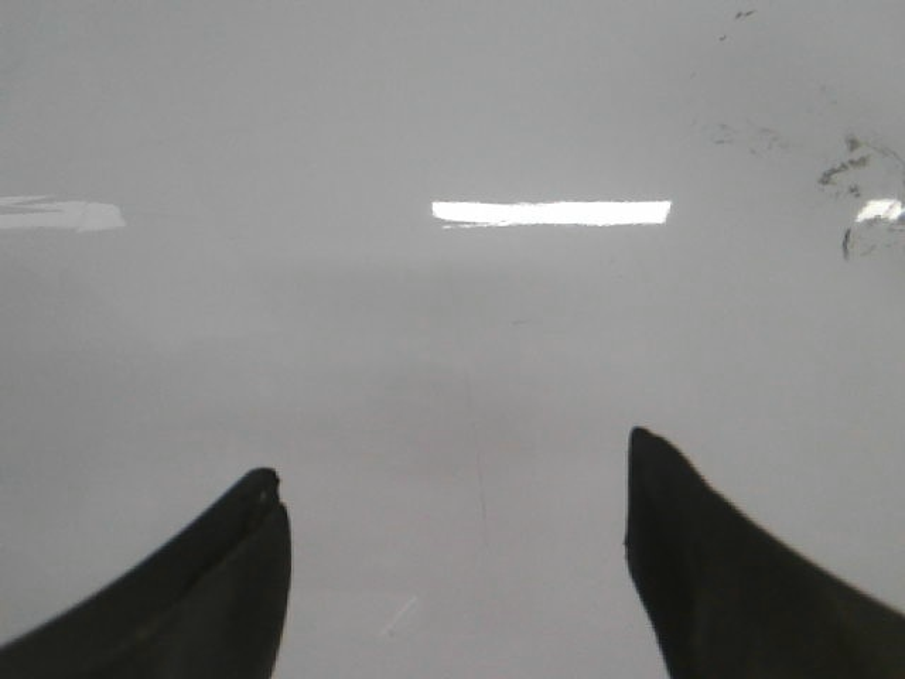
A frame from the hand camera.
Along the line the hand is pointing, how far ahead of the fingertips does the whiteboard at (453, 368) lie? About 22.7 centimeters.
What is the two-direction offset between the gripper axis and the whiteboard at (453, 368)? Left: 0.2 centimeters, down: 7.5 centimeters.
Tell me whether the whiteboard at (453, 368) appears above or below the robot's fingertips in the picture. Above.
